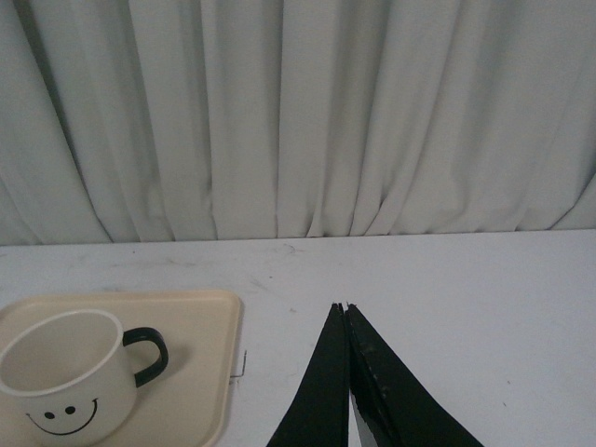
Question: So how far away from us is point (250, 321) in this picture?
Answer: about 46.7 centimetres

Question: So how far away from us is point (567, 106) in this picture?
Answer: about 51.7 centimetres

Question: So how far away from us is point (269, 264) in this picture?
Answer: about 57.5 centimetres

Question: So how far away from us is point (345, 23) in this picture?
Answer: about 44.5 centimetres

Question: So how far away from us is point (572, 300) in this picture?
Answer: about 49.9 centimetres

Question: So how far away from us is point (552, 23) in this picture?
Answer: about 45.2 centimetres

